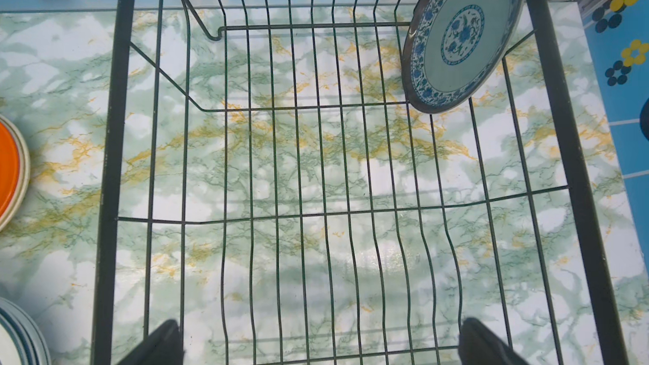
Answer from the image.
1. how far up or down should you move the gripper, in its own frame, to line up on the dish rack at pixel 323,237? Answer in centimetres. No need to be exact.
12 centimetres down.
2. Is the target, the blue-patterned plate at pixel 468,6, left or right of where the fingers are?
Right.
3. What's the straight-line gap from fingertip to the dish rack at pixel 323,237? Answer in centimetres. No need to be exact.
Approximately 23 centimetres.
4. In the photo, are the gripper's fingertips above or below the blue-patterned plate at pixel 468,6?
Below.
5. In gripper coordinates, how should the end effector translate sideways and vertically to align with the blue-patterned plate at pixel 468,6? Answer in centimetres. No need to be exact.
15 centimetres right, then 10 centimetres up.
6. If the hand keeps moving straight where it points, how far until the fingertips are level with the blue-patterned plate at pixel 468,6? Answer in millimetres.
Approximately 267 millimetres.
